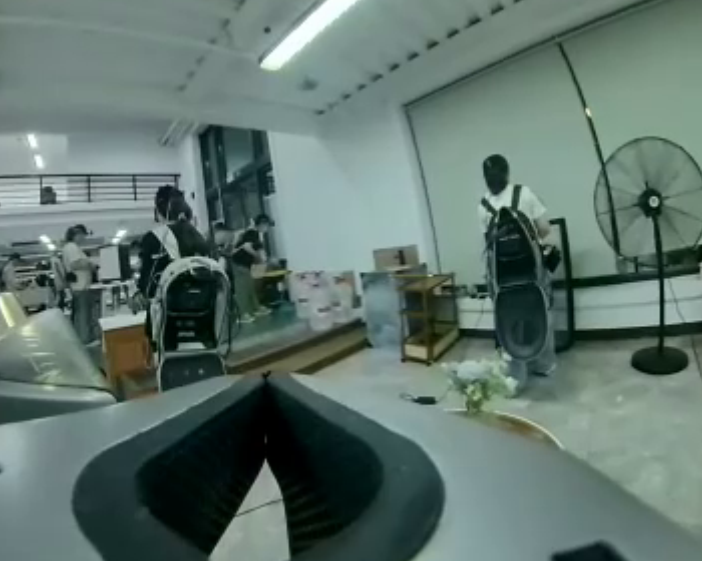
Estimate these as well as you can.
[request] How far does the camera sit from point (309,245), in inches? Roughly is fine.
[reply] 174 inches
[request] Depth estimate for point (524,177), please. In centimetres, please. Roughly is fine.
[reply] 270 centimetres
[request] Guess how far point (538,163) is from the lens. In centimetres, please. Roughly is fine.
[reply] 259 centimetres
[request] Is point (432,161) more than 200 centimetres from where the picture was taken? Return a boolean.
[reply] true
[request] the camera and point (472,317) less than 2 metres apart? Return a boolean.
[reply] false
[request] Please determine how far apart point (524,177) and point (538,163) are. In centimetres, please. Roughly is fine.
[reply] 18 centimetres
